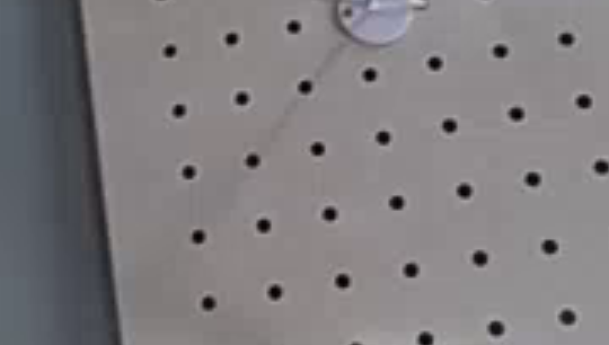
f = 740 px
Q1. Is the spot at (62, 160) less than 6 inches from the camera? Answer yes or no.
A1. No.

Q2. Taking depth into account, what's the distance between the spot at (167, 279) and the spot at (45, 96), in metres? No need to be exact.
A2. Around 0.12 metres, point to point.

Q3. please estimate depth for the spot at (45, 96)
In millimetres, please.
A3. Approximately 358 millimetres.

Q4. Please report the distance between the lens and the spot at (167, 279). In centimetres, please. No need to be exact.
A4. About 32 centimetres.

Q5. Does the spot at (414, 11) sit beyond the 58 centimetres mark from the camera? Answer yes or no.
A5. No.

